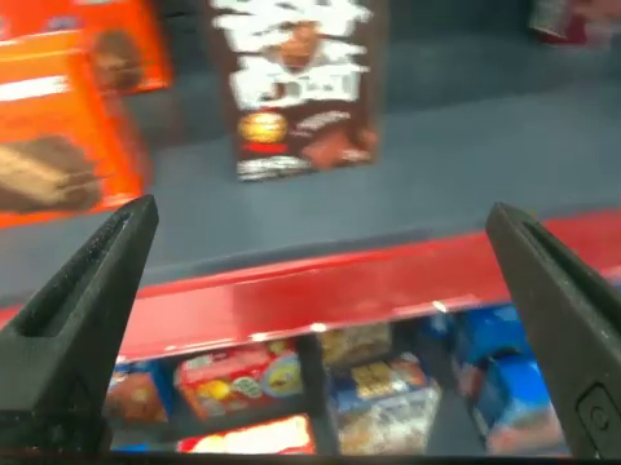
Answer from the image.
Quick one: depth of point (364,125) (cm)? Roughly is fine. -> 27 centimeters
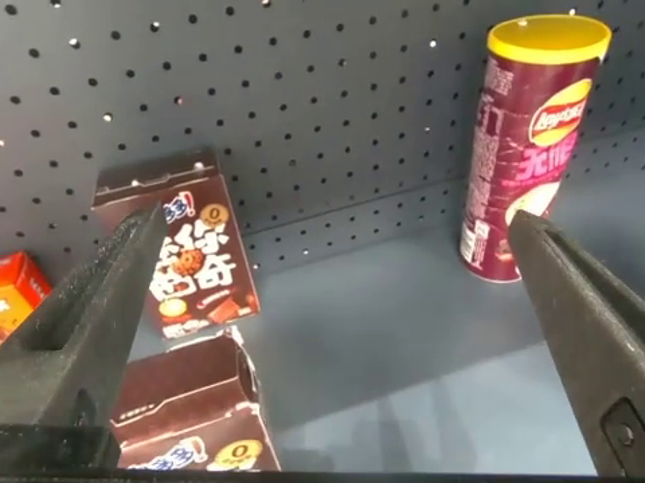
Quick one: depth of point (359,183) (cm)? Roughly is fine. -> 40 centimeters
